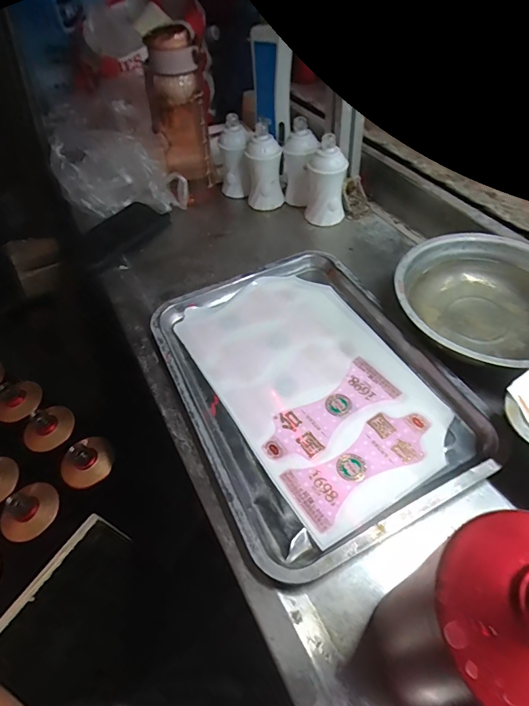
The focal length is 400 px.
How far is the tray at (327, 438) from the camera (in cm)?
42.6
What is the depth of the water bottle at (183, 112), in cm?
59.4
